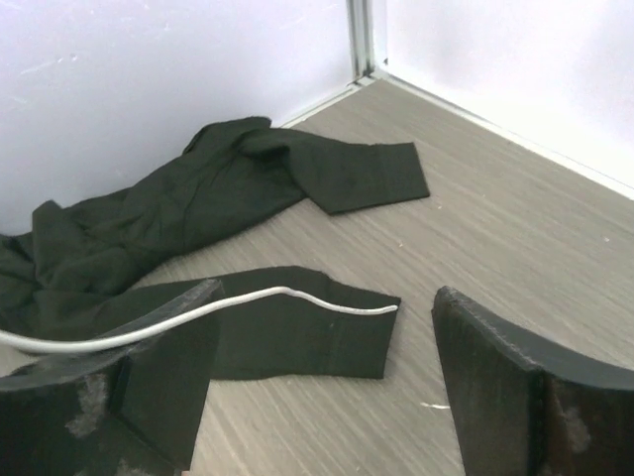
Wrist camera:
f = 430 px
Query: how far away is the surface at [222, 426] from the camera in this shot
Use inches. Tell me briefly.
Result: Around 14.3 in.
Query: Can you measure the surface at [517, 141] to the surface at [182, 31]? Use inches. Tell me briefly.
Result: Just about 18.3 in.
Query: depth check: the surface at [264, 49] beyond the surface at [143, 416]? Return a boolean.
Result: true
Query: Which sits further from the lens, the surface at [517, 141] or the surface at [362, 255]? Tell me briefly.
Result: The surface at [517, 141] is deeper.
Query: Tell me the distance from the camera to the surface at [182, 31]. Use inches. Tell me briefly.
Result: Somewhere near 22.5 in.
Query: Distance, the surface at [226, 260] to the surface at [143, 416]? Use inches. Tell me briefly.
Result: 15.9 in or so.
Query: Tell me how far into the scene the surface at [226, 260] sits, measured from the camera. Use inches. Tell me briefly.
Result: About 19.3 in.
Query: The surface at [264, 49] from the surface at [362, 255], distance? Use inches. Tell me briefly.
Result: Estimated: 15.0 in.
